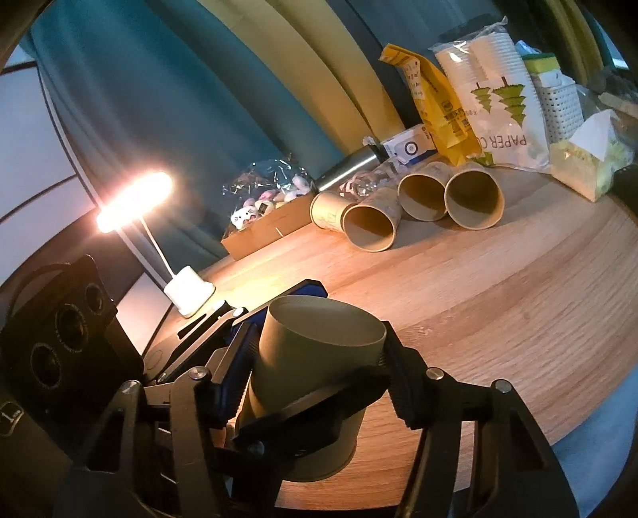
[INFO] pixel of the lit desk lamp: (136, 199)
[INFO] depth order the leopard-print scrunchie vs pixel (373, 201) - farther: Can't see any leopard-print scrunchie.
